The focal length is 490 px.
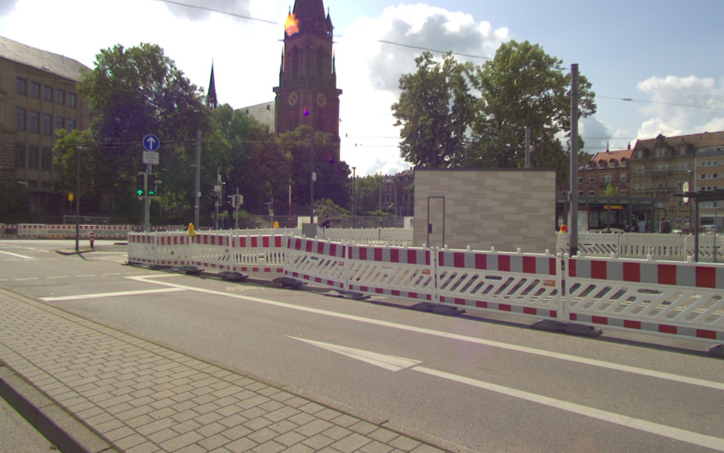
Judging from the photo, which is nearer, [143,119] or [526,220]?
[526,220]

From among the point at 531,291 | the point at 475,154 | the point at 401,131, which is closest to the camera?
the point at 531,291

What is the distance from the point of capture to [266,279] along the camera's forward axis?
14.0 meters

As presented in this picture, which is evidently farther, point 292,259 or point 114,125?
point 114,125

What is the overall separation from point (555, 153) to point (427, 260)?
48853mm

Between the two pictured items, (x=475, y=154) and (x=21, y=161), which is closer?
(x=475, y=154)

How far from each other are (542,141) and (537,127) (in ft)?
17.7

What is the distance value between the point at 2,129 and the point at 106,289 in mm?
59507

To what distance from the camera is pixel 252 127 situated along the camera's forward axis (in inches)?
2441

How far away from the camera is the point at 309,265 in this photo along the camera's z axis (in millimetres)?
17484

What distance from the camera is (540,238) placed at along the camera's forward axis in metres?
12.8

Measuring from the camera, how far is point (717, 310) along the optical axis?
8.61 m

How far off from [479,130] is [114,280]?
50.5 metres

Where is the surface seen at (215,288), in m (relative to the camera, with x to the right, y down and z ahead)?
(-3.33, 1.36, 11.13)

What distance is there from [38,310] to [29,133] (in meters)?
65.5

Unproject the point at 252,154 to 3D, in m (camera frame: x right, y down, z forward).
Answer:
(-13.62, -8.72, 60.27)

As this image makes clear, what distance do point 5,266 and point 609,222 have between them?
95.7 feet

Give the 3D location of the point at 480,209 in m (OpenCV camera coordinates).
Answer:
(3.12, -0.45, 12.92)

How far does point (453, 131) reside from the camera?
5559 cm

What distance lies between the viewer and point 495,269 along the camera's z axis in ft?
25.4

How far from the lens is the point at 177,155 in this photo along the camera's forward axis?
52.4m

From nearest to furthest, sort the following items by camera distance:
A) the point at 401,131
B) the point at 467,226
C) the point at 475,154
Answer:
the point at 467,226 → the point at 475,154 → the point at 401,131

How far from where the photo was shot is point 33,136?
6061cm
